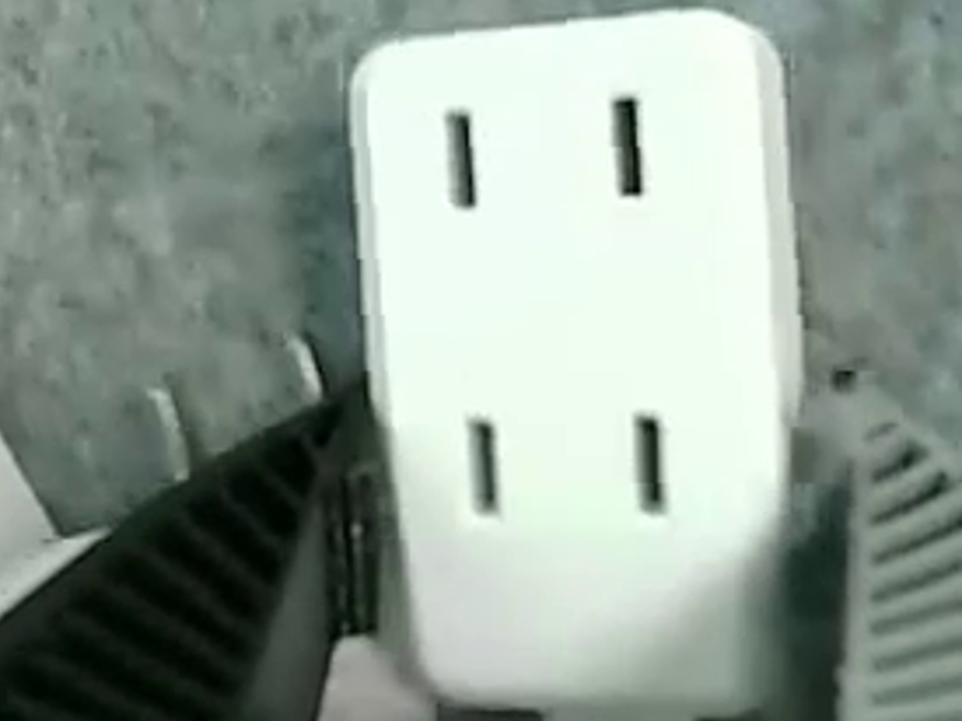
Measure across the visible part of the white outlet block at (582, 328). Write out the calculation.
True size ≈ 4.6 cm
Opposite edges: (564, 24), (605, 713)
Apparent size = √((605 - 564)² + (713 - 24)²) = 690 px
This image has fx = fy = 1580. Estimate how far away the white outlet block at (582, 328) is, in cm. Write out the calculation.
Depth = focal length · true size / apparent size = 1580 · 4.6 / 690 = 10.5 cm
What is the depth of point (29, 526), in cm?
12.0
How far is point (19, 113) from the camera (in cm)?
12.8
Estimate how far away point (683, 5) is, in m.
0.12
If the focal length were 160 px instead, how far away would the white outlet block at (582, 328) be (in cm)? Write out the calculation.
Depth = focal length · true size / apparent size = 160 · 4.6 / 690 = 1.1 cm
